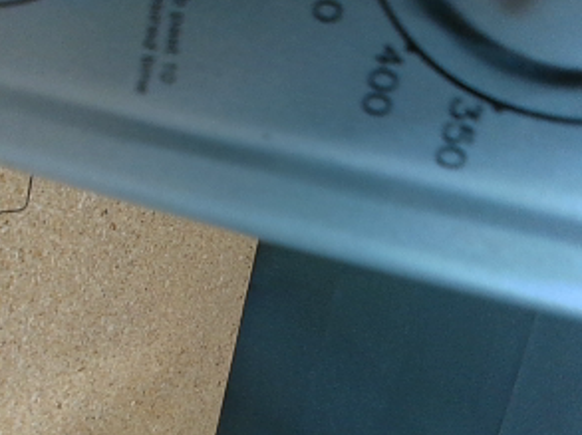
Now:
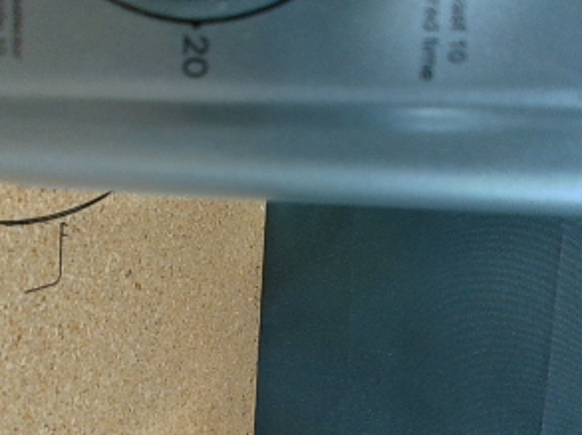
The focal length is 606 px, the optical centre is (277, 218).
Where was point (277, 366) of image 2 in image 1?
[258, 325]
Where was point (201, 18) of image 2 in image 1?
out of view
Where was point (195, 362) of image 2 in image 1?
[169, 307]
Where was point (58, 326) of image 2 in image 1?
[19, 250]
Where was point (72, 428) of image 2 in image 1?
[23, 345]
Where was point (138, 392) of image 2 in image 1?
[100, 324]
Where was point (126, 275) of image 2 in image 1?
[100, 213]
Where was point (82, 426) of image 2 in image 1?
[34, 345]
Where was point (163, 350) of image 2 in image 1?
[134, 290]
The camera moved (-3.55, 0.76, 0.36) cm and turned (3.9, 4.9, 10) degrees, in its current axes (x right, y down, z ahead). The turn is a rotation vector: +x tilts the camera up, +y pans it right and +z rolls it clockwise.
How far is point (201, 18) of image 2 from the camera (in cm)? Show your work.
Same point in image 1: out of view, so can't triangulate
Depth ≈ 6.3 cm
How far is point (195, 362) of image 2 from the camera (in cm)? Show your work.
Same point in image 1: (169, 307)
Lens distortion: small
Corrected for the turn = (169, 307) rotated by (-3.9, -4.9, -10) degrees = (134, 374)
Shift in x = 134 - 195 = -61 px
Pixels from centre = 134 - 277 = -143 px
Depth = (focal length × move right - pixels from centre × move ahead) / shift = (606 × (-3.55) - (-143) × 0.36) / (-61) = (-2151.3 - (-51.48)) / (-61) = -2099.82 / (-61) = 34.4 cm
